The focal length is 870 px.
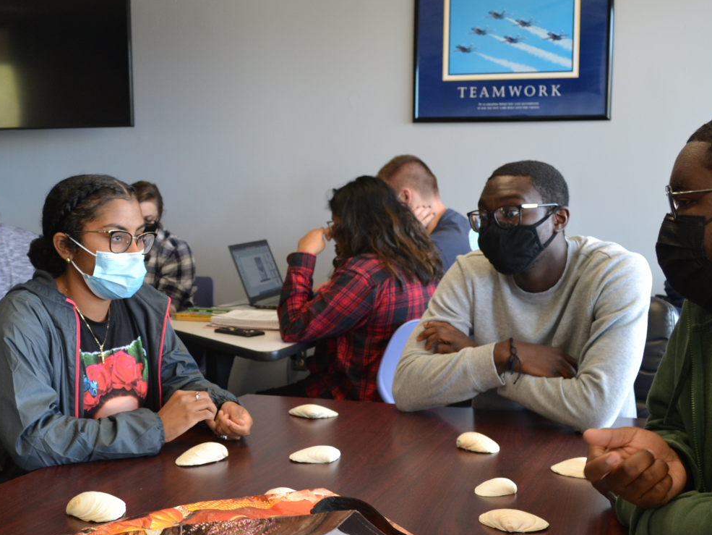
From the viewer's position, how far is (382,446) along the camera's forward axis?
1626 millimetres

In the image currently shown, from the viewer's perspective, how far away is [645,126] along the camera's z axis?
13.1ft

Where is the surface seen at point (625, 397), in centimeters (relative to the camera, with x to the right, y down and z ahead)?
(56, 27, 189)

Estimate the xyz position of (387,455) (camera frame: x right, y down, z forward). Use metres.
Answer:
(0.05, 0.34, 1.57)

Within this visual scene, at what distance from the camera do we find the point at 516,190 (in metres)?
2.04

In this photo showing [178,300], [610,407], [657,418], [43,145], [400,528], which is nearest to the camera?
[400,528]

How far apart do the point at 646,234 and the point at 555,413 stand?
240cm

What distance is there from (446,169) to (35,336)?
9.29 ft

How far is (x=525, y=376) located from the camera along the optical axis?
1.90 meters

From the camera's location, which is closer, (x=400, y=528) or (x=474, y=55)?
(x=400, y=528)

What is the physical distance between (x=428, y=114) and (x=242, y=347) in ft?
5.58

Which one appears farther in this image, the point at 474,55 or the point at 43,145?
the point at 43,145

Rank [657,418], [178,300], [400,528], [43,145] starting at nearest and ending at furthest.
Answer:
[400,528] < [657,418] < [178,300] < [43,145]

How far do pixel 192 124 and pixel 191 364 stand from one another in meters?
2.82

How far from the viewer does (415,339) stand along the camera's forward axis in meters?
2.11

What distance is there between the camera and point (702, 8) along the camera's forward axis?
3880mm

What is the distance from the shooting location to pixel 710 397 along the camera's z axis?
1.39 m

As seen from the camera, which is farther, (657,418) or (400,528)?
(657,418)

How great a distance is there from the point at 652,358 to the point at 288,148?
2.32 meters

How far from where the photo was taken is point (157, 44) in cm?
462

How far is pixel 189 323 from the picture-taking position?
3.53 metres

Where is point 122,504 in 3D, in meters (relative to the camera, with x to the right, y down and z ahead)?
(-0.35, 0.35, 1.25)

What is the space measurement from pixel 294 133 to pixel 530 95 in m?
1.16
